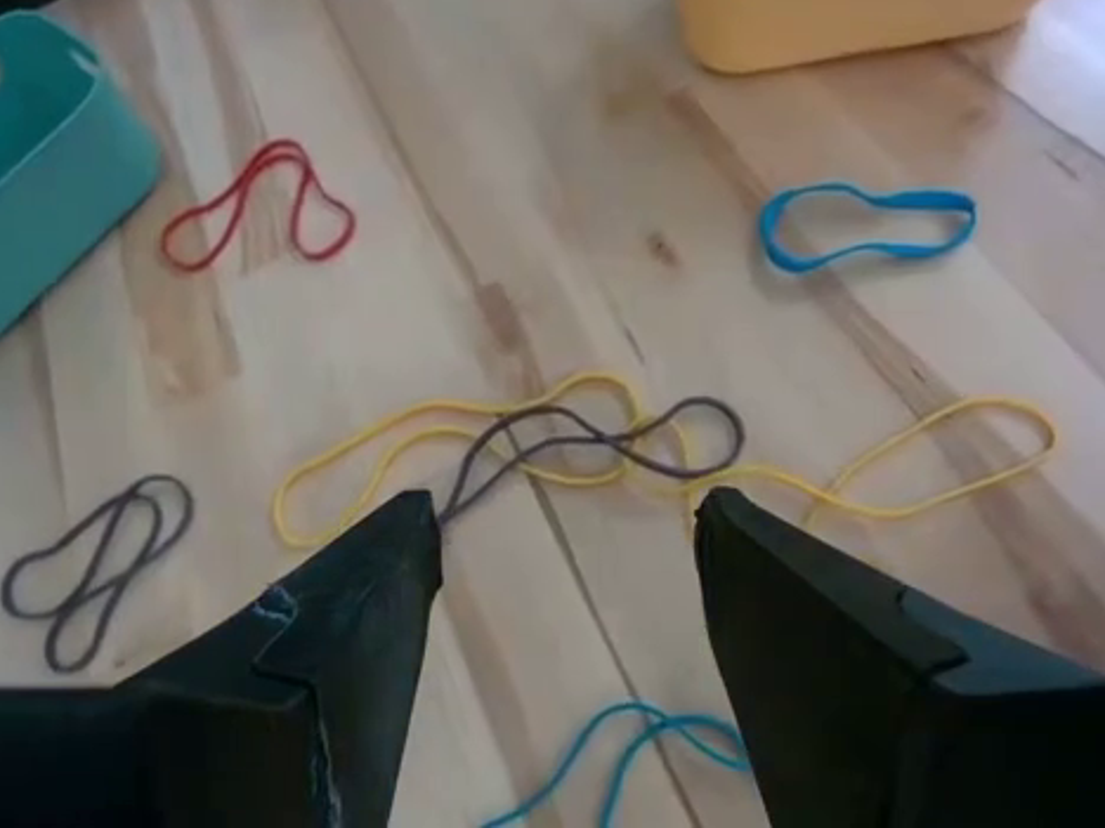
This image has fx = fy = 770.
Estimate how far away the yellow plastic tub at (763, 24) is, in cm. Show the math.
Actual size ≈ 12.1 cm
Edge pixels: (683, 25), (1002, 25)
Size in pixels = 1002 - 683 = 319 px
Distance from the camera = focal length × actual size / size in pixels = 770 × 12.1 / 319 = 29.2 cm
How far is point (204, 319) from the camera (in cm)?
33.5
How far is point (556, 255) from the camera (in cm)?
30.6
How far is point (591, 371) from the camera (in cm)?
28.1
